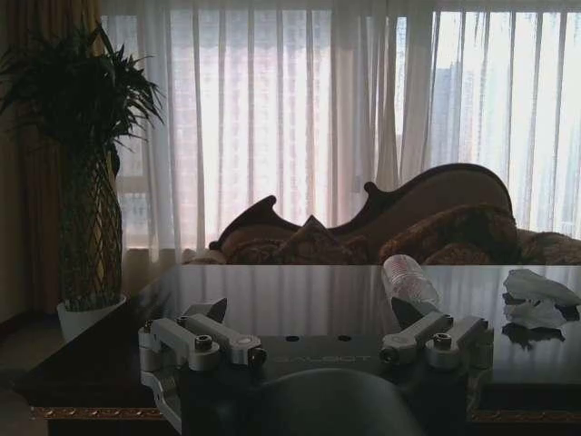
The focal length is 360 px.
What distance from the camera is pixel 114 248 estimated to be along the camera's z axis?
1.918 m

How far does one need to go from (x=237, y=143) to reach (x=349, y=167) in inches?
32.39

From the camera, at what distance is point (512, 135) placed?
2611 mm

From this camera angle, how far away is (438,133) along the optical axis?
2.614 m

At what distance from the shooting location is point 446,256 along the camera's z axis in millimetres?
1642

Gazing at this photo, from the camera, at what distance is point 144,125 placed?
2568 mm

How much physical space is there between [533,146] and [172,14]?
2757 millimetres

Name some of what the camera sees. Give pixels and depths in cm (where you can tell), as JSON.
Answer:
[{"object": "tabletop", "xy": [231, 298]}, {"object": "bottle", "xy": [408, 281]}, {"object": "wad", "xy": [536, 286], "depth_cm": 55.2}]

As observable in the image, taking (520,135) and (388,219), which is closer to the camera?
(388,219)

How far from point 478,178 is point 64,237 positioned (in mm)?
2218

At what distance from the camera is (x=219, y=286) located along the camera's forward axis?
61.5cm

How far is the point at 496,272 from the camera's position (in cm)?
71.8

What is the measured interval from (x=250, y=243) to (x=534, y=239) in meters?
1.369

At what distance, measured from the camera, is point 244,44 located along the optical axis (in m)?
2.498

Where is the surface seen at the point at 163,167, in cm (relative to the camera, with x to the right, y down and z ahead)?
(-92.7, -39.3, 259.3)

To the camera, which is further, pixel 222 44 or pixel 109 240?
pixel 222 44

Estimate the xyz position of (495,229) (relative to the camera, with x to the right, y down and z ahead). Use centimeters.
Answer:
(98.7, 3.7, 172.9)
